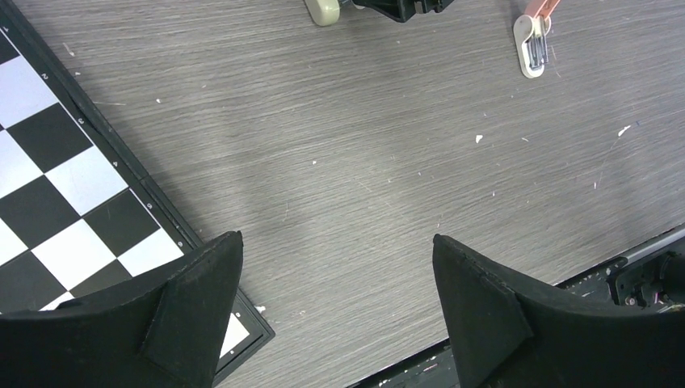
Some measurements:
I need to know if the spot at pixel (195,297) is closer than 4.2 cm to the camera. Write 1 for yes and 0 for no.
0
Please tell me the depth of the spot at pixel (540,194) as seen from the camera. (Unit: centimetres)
40.1 cm
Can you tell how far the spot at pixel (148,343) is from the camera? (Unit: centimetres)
7.6 cm
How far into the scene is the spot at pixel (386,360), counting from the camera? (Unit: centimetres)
33.7 cm
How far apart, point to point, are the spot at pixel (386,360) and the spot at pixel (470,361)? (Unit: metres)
0.257 m
